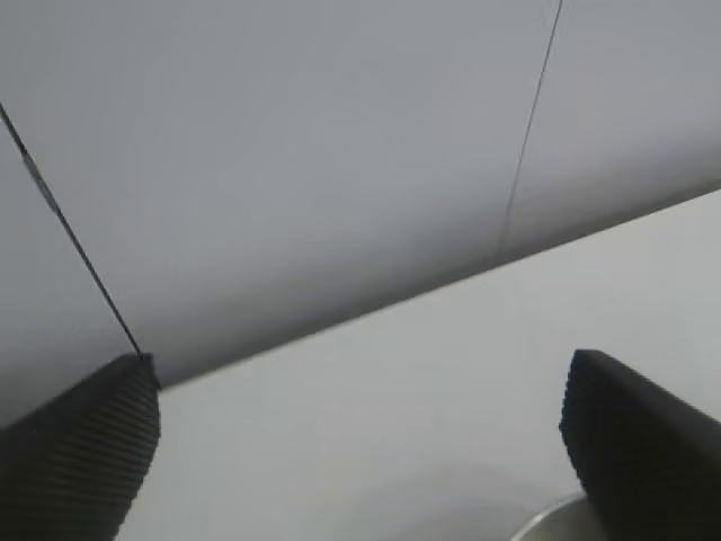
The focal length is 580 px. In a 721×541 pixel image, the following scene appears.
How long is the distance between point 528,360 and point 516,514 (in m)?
0.129

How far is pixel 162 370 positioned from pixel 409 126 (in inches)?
13.10

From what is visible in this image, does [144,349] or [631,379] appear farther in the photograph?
[144,349]

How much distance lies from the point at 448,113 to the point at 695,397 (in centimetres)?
29.7

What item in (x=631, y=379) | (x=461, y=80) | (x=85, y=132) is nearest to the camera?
(x=631, y=379)

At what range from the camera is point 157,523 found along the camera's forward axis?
0.406m

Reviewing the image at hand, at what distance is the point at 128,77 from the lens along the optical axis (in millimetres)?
361

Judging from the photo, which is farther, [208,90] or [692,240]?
[692,240]

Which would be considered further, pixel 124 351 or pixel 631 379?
pixel 124 351

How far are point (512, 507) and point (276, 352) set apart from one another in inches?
8.63

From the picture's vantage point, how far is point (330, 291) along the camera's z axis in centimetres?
59.7

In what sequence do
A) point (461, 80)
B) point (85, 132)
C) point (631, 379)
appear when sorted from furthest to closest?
point (461, 80)
point (85, 132)
point (631, 379)

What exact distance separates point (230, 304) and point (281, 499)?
19.7 centimetres

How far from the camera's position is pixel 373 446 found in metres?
0.438

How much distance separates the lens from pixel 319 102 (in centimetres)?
43.3

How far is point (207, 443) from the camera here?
0.443 meters

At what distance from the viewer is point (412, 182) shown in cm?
53.5

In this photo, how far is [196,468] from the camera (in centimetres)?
43.1

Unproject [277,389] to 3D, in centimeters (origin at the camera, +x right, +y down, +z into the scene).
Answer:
(-7.3, 10.8, 47.2)

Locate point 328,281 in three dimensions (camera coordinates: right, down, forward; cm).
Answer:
(-3.9, 2.6, 58.4)

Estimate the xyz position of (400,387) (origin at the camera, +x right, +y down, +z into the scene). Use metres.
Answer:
(0.027, 0.106, 0.471)

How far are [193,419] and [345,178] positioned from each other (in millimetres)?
230

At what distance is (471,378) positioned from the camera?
1.557ft
